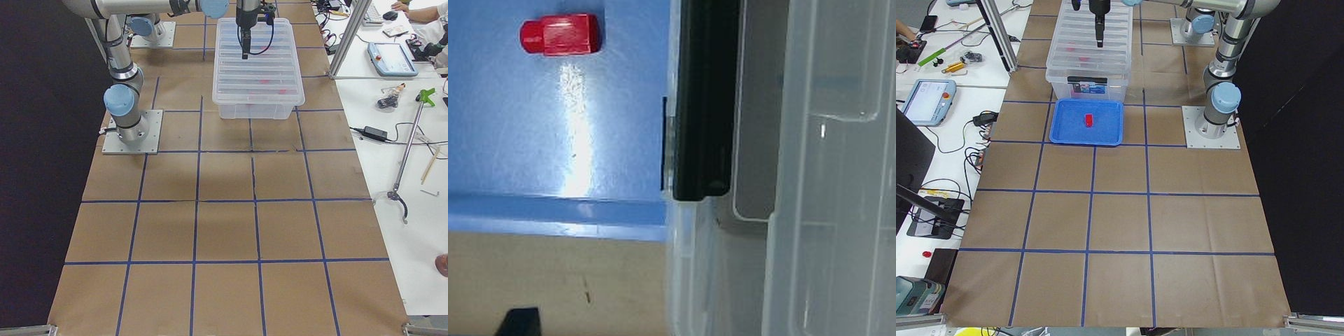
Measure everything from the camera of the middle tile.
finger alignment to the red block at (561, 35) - 10.8 cm left / 7.0 cm up
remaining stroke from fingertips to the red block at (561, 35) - 31.8 cm
